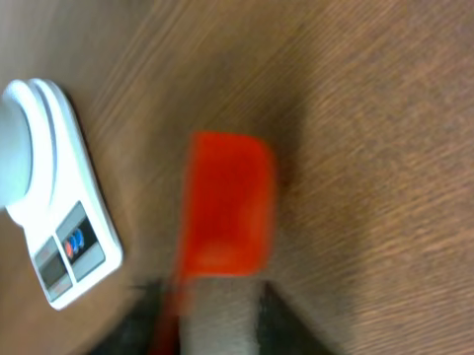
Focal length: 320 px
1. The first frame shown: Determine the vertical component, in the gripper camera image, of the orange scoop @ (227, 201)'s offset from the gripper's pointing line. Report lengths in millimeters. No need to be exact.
15 millimetres up
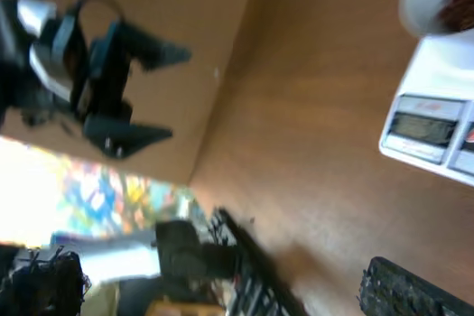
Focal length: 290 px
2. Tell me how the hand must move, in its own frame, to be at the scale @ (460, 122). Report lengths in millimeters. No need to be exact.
191 millimetres to the right; 2 millimetres up; 161 millimetres forward
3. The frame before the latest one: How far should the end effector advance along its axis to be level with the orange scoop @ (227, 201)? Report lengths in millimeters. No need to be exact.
roughly 30 millimetres
